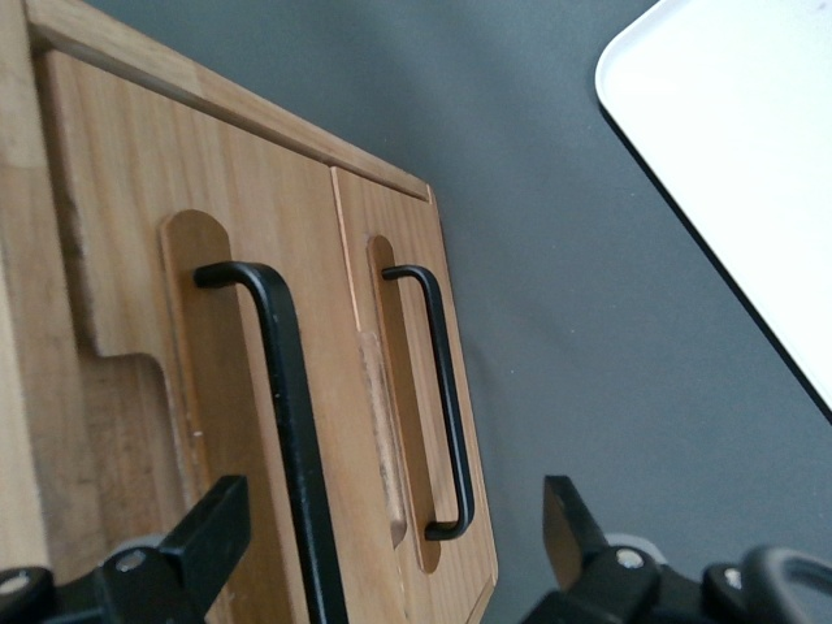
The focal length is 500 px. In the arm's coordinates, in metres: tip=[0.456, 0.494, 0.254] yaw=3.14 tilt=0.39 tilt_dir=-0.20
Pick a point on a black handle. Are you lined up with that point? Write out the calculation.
Black handle: pixel (437, 532)
Going straight down, the gripper lands at: (539, 359)
Gap right in the picture ≈ -0.039 m
Gap up in the picture ≈ -0.088 m
Picture right, in the arm's axes = (cos(yaw), sin(yaw)) = (cos(3.14), sin(3.14)) = (-1.000, 0.002)
Picture up, in the arm's axes = (-sin(yaw), cos(yaw)) = (-0.002, -1.000)
Move = gap right × picture right + gap up × picture up = -0.039 × (-1.000, 0.002) + (-0.088) × (-0.002, -1.000) = (0.039, 0.088) m
Target = tip + move = (0.456, 0.494) + (0.039, 0.088) = (0.495, 0.582) m
Length of the move = √(0.039² + 0.088²) = 0.096 m
Lined up (within 0.02 m)? 0.096 ≥ 0.02, so no
